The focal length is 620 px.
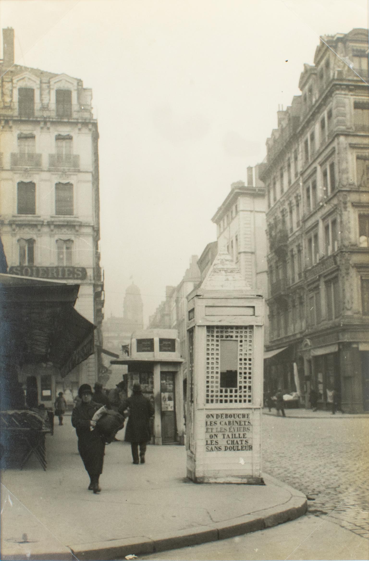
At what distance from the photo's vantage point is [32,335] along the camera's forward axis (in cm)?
1456

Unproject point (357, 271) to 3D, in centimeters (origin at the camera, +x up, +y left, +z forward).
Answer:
(41, -771, 2766)

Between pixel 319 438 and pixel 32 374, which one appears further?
pixel 32 374

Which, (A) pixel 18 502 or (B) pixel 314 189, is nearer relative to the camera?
(A) pixel 18 502

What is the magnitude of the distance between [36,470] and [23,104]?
23000 millimetres

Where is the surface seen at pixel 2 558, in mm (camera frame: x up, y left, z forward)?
(-2245, 1474, 5023)

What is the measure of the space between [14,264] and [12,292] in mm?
15625

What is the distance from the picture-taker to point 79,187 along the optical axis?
2833 cm

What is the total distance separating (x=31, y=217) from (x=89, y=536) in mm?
20993

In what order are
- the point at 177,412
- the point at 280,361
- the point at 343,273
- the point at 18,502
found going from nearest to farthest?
1. the point at 18,502
2. the point at 177,412
3. the point at 343,273
4. the point at 280,361

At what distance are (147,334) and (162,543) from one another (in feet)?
31.5

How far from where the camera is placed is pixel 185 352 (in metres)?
39.1

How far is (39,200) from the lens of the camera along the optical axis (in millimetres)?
26328

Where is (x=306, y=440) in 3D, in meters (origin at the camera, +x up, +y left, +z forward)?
(-4.12, -3.14, 16.00)

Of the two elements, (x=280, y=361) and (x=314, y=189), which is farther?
(x=280, y=361)

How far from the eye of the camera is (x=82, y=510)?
21.6 ft

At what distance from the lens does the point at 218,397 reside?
8.86 m

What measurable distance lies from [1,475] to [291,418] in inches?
779

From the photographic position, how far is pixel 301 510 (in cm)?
703

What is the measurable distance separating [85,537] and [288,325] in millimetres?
33843

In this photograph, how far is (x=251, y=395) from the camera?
29.3 ft

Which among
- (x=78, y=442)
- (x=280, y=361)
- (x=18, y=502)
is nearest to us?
(x=18, y=502)

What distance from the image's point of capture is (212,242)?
54.7 m
